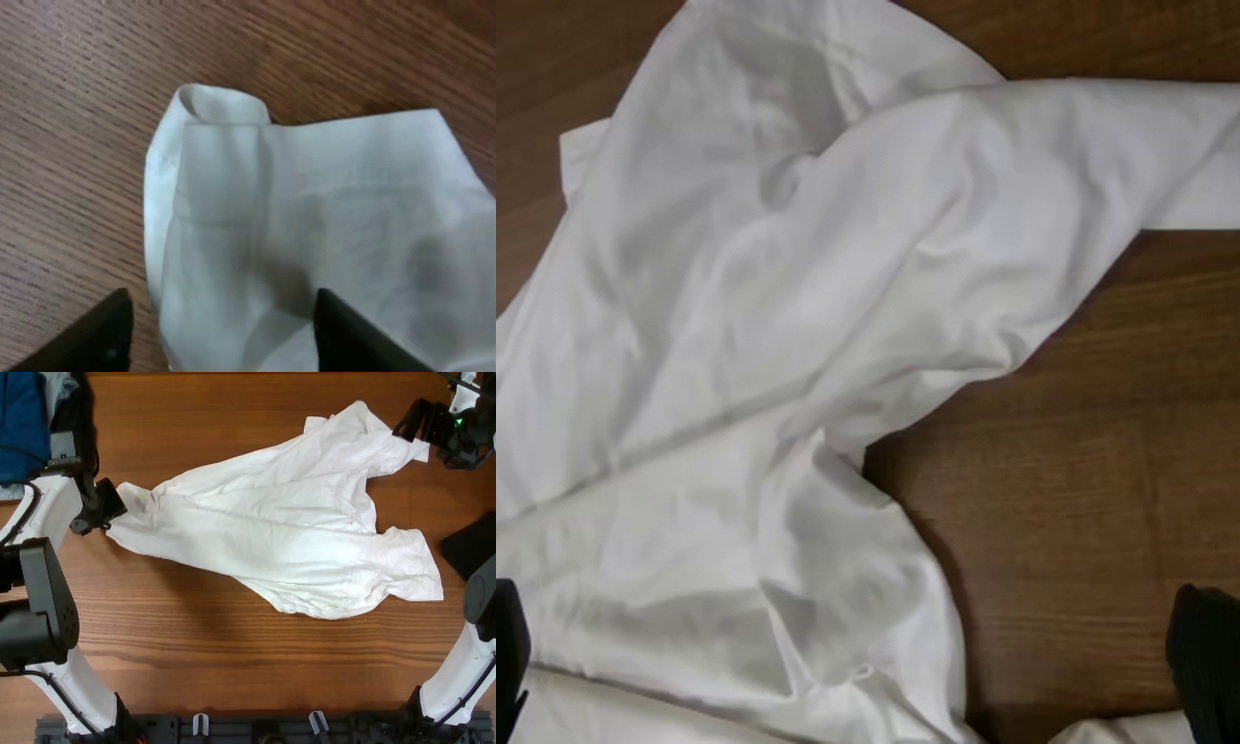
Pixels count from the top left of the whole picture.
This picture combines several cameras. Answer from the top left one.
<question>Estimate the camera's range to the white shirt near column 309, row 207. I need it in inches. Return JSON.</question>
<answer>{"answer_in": 4.2}</answer>
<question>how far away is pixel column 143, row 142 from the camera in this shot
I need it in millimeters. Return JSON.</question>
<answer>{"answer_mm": 104}</answer>
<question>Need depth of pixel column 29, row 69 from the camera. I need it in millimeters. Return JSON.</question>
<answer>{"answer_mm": 95}</answer>
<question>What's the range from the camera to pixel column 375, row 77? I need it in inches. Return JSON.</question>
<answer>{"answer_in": 4.3}</answer>
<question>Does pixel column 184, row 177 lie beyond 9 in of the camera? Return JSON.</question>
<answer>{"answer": false}</answer>
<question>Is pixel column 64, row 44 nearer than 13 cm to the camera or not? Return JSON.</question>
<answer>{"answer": true}</answer>
